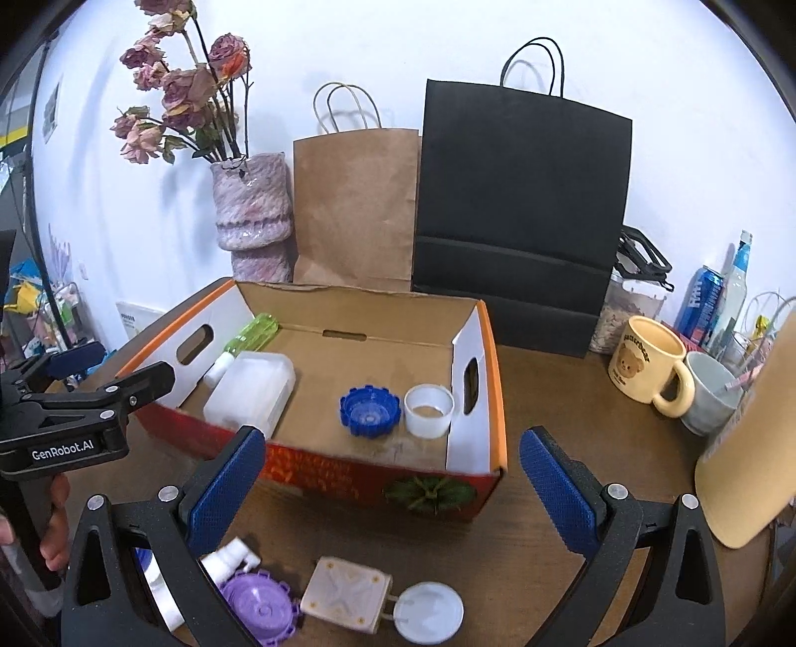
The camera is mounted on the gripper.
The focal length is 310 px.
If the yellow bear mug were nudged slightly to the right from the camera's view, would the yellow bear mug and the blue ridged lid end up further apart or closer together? further apart
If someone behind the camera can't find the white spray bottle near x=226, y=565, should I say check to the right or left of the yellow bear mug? left
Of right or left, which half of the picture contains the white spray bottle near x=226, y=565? left
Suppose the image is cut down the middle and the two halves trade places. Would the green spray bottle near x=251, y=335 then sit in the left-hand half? no
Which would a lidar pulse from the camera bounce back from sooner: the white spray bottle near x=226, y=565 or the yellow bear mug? the white spray bottle
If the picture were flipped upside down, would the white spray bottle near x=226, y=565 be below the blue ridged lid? no
